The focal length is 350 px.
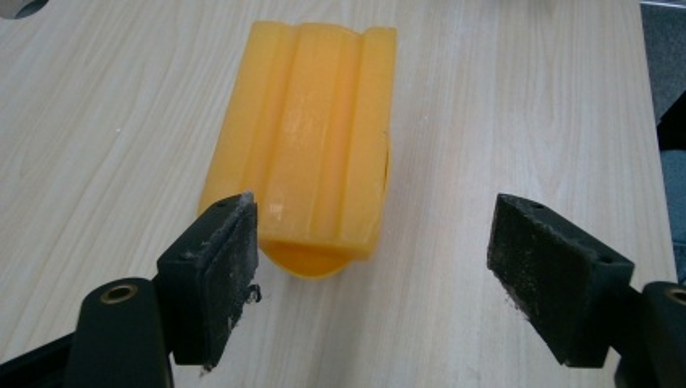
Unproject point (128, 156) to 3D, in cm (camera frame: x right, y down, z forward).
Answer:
(-15.3, -2.7, 24.9)

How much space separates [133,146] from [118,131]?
1.9 cm

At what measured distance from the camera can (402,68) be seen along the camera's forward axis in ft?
0.864

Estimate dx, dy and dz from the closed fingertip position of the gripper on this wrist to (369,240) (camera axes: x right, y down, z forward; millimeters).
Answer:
(0, 9, 15)

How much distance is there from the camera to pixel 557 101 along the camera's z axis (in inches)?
9.69

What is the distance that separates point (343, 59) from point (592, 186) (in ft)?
0.589

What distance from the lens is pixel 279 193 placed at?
135 millimetres

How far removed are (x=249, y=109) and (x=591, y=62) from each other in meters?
0.255

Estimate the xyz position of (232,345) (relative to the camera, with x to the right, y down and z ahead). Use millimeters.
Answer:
(-62, 85, 196)

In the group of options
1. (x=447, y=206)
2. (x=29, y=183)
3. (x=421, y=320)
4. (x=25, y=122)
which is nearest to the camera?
(x=421, y=320)

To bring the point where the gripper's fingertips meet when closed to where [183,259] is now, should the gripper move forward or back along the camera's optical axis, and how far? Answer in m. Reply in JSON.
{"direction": "back", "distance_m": 0.046}

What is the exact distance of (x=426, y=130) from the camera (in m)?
0.242

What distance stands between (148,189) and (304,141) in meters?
0.151

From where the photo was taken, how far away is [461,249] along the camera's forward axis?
210mm

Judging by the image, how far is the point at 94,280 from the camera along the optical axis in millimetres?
214

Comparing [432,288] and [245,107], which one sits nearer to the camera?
[245,107]

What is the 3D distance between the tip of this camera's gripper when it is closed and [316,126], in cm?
5.1

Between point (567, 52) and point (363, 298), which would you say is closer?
point (363, 298)

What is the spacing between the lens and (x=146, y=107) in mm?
264

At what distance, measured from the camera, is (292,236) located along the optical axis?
129 mm

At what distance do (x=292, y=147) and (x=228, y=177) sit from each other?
0.091 feet

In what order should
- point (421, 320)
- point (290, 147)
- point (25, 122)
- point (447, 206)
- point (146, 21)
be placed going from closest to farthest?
point (290, 147), point (421, 320), point (447, 206), point (25, 122), point (146, 21)

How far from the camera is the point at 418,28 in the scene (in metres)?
0.277

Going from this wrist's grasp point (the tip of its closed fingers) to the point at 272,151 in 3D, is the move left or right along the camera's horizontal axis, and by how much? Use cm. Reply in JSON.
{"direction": "left", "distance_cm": 3.8}

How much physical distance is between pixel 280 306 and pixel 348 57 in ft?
0.458

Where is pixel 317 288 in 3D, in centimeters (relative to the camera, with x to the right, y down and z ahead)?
(-1.5, 5.5, 20.5)

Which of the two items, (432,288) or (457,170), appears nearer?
(432,288)
